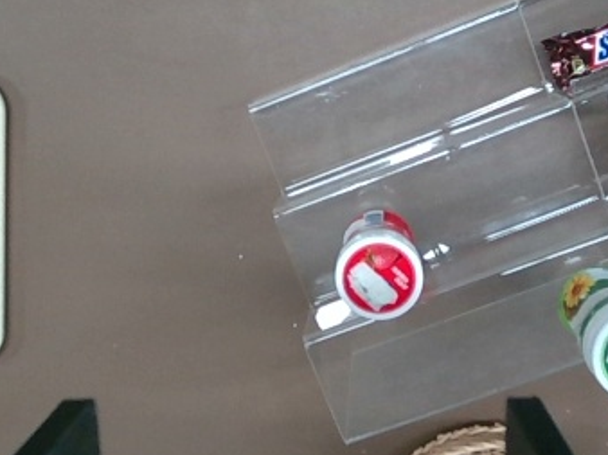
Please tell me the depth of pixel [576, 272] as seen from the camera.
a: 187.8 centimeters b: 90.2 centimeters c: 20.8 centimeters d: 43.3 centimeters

d: 43.3 centimeters

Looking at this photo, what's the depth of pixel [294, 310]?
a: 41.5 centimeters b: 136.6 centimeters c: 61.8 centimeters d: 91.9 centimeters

c: 61.8 centimeters

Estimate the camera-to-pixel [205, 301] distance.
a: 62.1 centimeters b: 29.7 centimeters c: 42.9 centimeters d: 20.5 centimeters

a: 62.1 centimeters

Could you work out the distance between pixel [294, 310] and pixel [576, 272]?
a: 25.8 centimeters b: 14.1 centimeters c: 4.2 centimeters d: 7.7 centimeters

a: 25.8 centimeters

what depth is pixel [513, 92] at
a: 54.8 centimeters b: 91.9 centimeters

a: 54.8 centimeters

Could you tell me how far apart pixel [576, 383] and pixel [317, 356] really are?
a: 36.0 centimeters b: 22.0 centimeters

b: 22.0 centimeters

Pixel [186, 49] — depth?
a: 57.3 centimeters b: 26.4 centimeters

a: 57.3 centimeters

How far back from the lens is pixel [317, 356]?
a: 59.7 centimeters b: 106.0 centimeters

a: 59.7 centimeters

